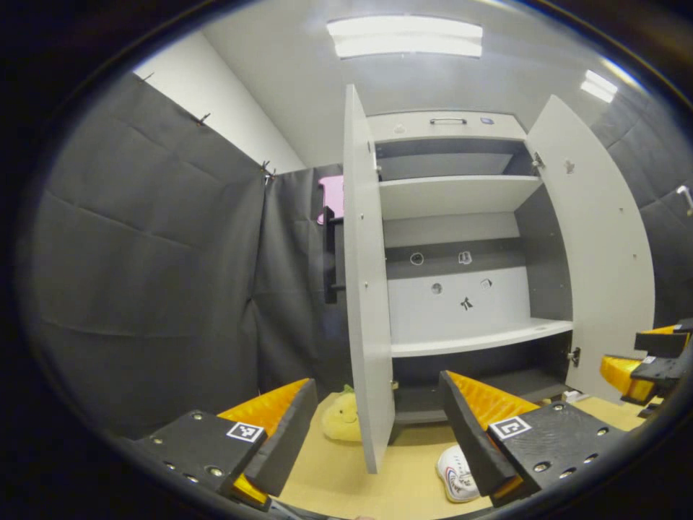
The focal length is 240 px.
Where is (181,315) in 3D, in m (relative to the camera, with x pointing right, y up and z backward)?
(-0.683, -0.247, -0.744)

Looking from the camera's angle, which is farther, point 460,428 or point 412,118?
point 412,118

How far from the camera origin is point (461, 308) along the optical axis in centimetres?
62.3

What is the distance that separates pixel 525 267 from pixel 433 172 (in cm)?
49.6

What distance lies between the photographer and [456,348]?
0.375 m

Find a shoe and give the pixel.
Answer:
(455, 482)

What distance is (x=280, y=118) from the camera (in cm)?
232.3

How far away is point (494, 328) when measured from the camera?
58.6 centimetres

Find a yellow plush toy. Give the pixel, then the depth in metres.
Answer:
[342,417], 0.441 metres

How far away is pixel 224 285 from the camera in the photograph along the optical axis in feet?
3.209

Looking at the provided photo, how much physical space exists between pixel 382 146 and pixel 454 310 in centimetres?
65.5

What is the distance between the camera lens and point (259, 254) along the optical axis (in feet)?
4.032

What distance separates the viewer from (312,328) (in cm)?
103.2

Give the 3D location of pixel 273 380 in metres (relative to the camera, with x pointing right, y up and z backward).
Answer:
(-0.398, -0.699, -1.003)

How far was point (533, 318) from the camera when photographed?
20.31 inches

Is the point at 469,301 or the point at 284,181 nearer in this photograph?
the point at 469,301

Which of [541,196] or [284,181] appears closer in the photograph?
[541,196]

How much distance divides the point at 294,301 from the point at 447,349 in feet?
2.752

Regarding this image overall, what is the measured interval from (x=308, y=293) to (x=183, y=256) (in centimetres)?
62.5
